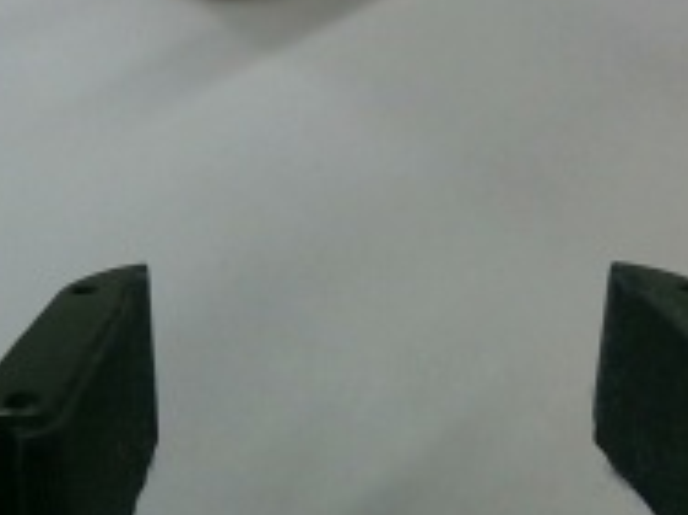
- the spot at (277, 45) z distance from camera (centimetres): 23.5
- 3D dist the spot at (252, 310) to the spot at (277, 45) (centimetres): 9.3
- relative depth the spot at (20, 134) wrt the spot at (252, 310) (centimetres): 3.8
